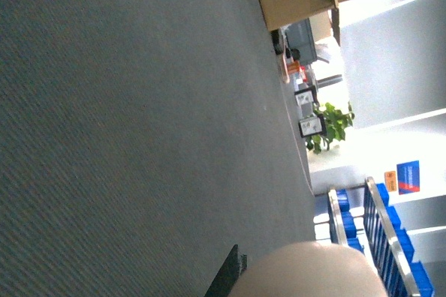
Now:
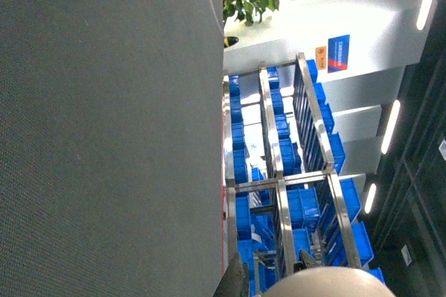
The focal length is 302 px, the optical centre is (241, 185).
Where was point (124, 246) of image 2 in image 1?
out of view
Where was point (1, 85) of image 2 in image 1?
out of view
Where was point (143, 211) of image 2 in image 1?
out of view
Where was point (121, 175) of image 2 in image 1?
out of view
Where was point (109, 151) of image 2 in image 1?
out of view
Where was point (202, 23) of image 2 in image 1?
[301, 201]
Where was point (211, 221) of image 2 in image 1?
out of view
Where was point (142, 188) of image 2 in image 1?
out of view
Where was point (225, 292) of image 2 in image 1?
on the gripper
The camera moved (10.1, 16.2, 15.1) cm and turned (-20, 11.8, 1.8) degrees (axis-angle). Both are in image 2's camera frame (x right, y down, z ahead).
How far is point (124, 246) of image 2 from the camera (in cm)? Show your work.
Match in image 1: out of view, so can't triangulate
Estimated depth ≈ 31.2 cm
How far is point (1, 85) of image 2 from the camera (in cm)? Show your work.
Match in image 1: out of view, so can't triangulate
Estimated depth ≈ 19.9 cm
